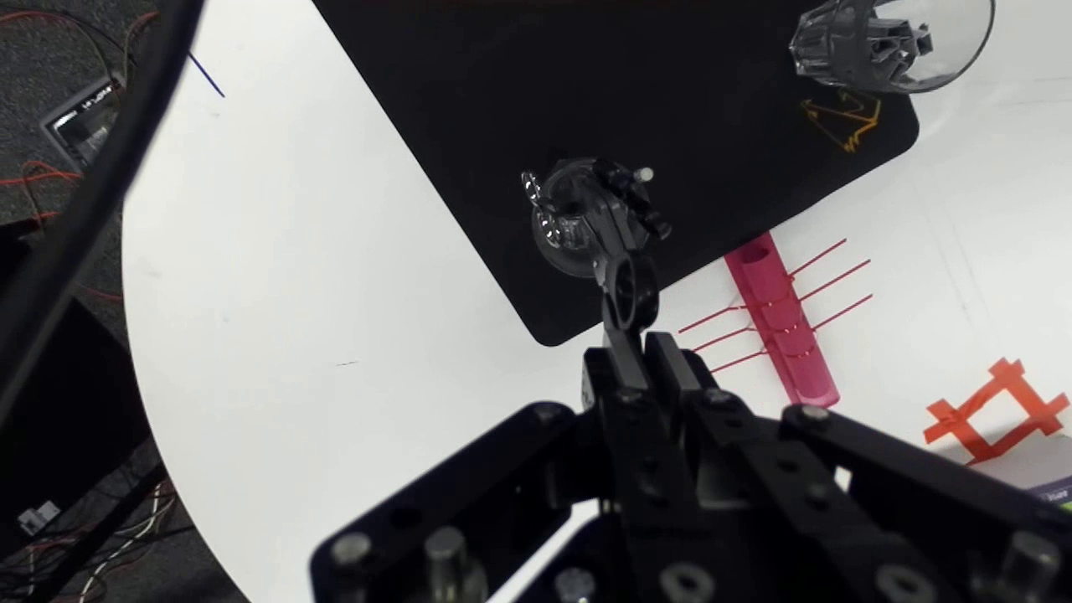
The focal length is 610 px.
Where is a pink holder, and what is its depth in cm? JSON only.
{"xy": [784, 322], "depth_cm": 54.1}
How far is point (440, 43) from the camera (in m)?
0.47
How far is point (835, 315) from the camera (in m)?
0.56
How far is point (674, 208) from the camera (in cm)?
52.1
